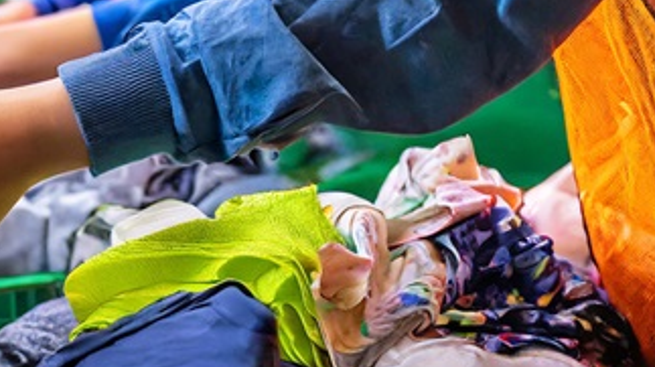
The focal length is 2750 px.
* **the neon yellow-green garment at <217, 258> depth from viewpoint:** 1.60 m.
